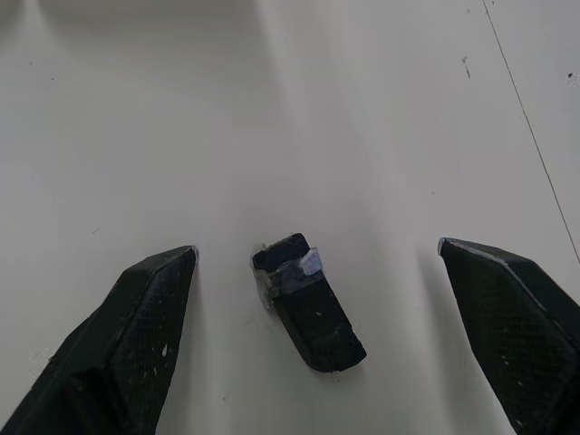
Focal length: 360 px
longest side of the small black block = 1.5 in
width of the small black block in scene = 0.7 in
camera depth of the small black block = 3.8 in
